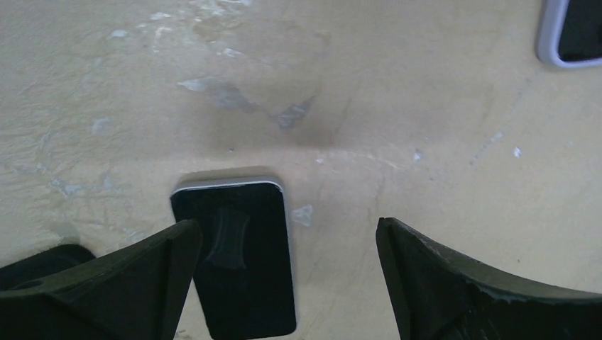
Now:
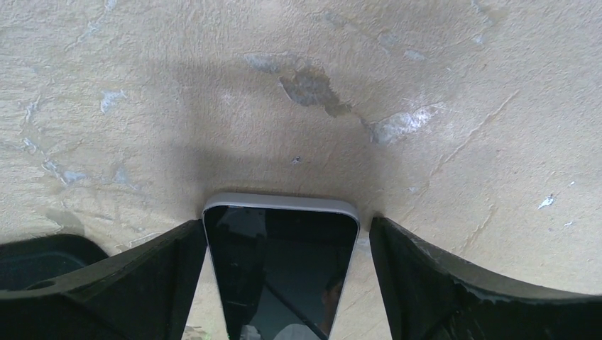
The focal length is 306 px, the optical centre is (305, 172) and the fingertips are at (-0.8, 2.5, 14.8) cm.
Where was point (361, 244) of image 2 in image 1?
[297, 216]
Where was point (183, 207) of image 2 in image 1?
[156, 203]
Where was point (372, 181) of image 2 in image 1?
[287, 158]
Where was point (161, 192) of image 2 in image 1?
[138, 192]
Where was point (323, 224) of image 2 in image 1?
[257, 194]
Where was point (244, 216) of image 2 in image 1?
[199, 197]
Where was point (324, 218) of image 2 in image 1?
[256, 189]
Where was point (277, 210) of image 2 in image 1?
[223, 188]
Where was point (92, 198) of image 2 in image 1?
[86, 206]
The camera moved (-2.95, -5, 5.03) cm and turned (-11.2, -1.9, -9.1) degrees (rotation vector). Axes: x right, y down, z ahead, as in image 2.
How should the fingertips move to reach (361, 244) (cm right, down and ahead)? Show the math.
In image 1: (297, 216)
Lens distortion: small
With the camera's turn undone = (297, 216) rotated by (11.2, 1.9, 9.1) degrees = (305, 155)
Disparity in y = 155 - 244 = -89 px
Pixels from centre = 155 - 172 = -17 px
Depth = (focal length * move down - pixels from centre * move ahead) / disparity = (306 * (-5) - (-17) * 5.03) / (-89) = (-1530 - (-85.51)) / (-89) = -1444.49 / (-89) = 16.2 cm
Right of the camera = (x - centre x) * depth / focal length = (361 - 305) * 16.2 / 306 = 3.0 cm
Down from the camera = (y - centre y) * depth / focal length = (244 - 172) * 16.2 / 306 = 3.8 cm
Offset = (right, down, depth) - fingertips = (3.0, 3.8, 16.2) - (-0.8, 2.5, 14.8) = (3.8, 1.3, 1.4) cm
Between the fingers? no
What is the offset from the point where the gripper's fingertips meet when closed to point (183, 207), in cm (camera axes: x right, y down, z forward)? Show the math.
In image 1: (156, 203)
Lens distortion: small
With the camera's turn undone = (156, 203) rotated by (11.2, 1.9, 9.1) degrees = (169, 120)
Disparity in y = 120 - 207 = -87 px
Pixels from centre = 120 - 172 = -52 px
Depth = (focal length * move down - pixels from centre * move ahead) / disparity = (306 * (-5) - (-52) * 5.03) / (-87) = (-1530 - (-261.56)) / (-87) = -1268.44 / (-87) = 14.6 cm
Right of the camera = (x - centre x) * depth / focal length = (183 - 305) * 14.6 / 306 = -5.8 cm
Down from the camera = (y - centre y) * depth / focal length = (207 - 172) * 14.6 / 306 = 1.7 cm
Offset = (right, down, depth) - fingertips = (-5.8, 1.7, 14.6) - (-0.8, 2.5, 14.8) = (-5.0, -0.8, -0.2) cm
Between the fingers? no
